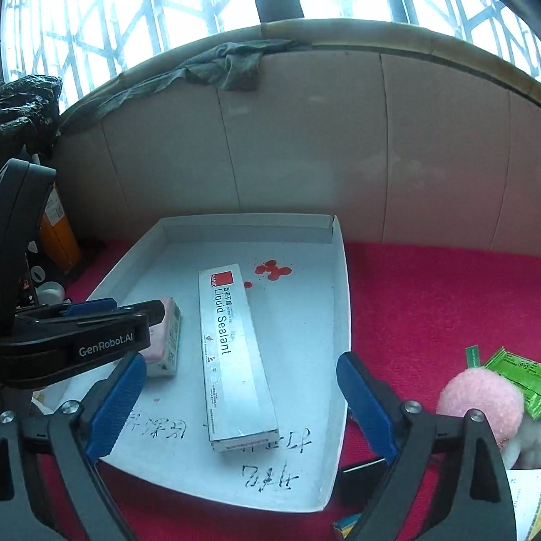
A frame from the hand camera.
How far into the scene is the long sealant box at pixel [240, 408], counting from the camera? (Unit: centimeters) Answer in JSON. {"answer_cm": 14.7}
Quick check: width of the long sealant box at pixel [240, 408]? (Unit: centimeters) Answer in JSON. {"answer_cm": 4.0}
